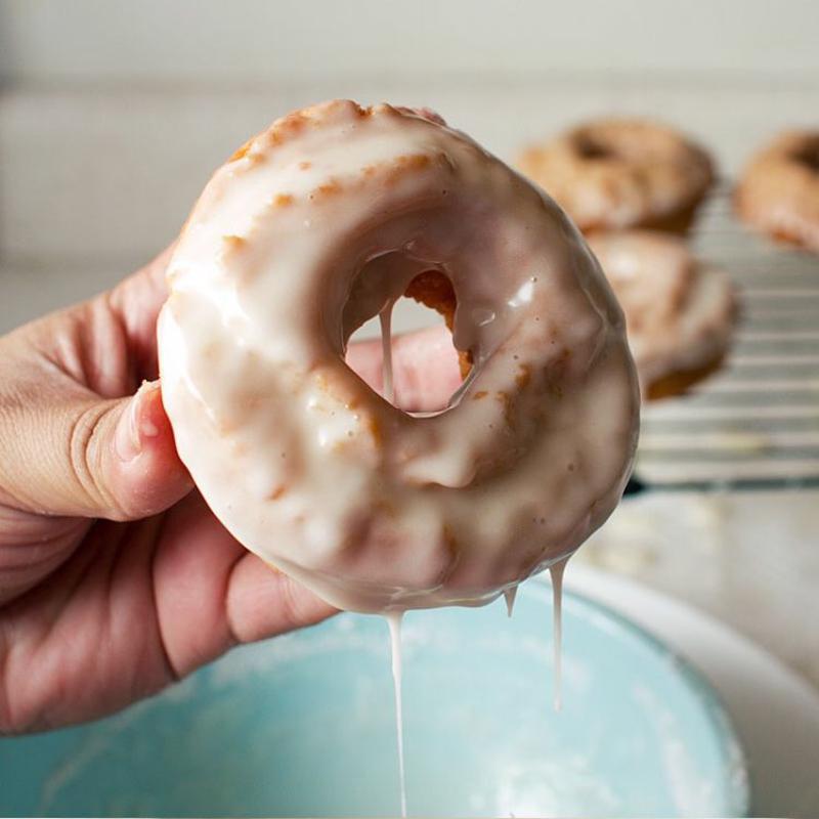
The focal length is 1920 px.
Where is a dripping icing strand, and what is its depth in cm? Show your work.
Location: (558, 629)
Edge pixels: (557, 563), (558, 709)
Span in pixels = √((558 − 557)² + (709 − 563)²) = 146 px
True span ≈ 2.5 cm
Depth = focal length × true span ÷ span in pixels = 1920 × 2.5 ÷ 146 = 32.9 cm
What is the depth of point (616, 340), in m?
0.314
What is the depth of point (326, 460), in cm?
28.7
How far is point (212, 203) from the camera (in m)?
0.289
